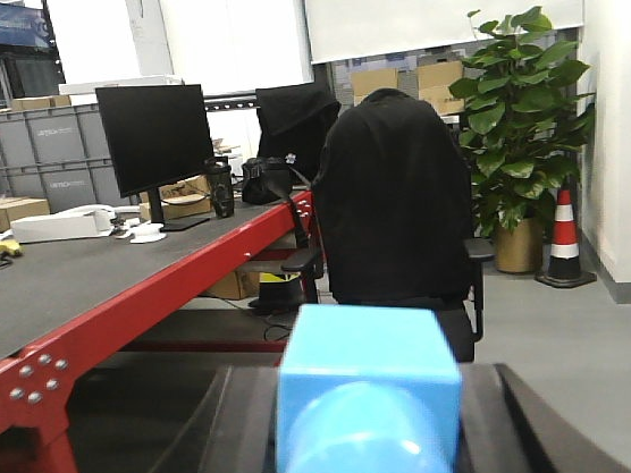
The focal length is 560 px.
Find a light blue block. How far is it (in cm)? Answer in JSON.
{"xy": [367, 431], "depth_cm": 7.9}
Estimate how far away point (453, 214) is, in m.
1.82
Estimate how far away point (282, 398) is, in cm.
8.9
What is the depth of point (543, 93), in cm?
321.6
